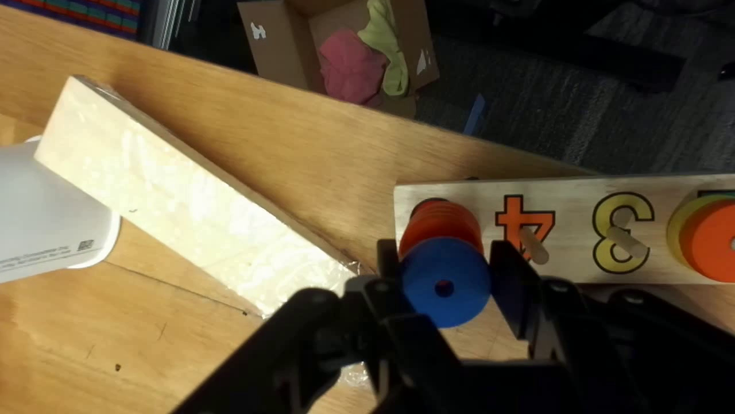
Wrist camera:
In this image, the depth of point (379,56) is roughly 100 centimetres.
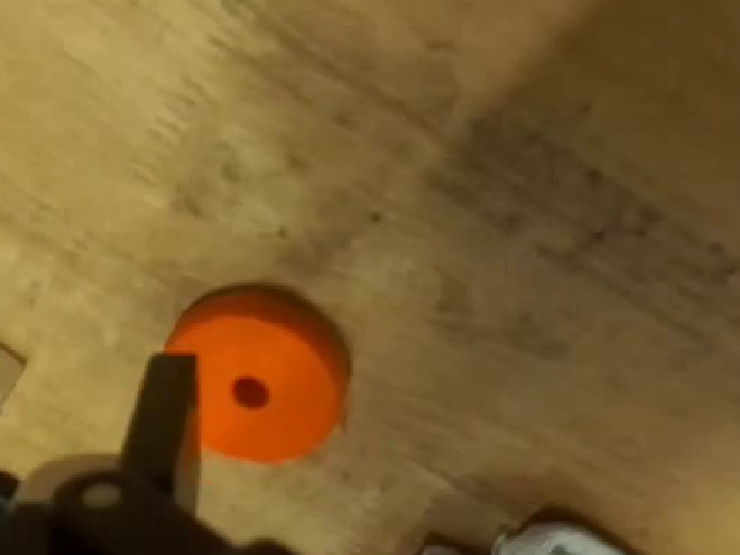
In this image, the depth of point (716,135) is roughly 18 centimetres.
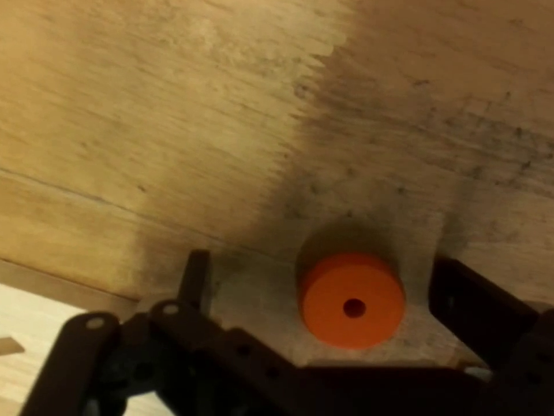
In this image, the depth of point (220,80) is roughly 13 centimetres.
